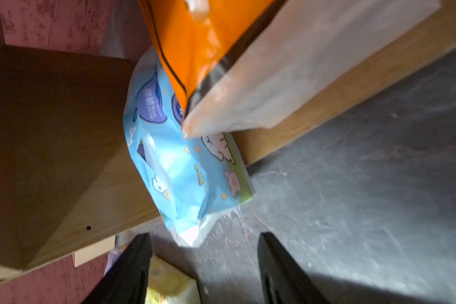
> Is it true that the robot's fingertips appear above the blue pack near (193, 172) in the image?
No.
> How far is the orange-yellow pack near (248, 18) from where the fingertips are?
89 mm, roughly.
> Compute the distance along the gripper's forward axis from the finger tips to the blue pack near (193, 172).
About 54 mm along the axis.
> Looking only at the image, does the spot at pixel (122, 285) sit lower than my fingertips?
Yes.
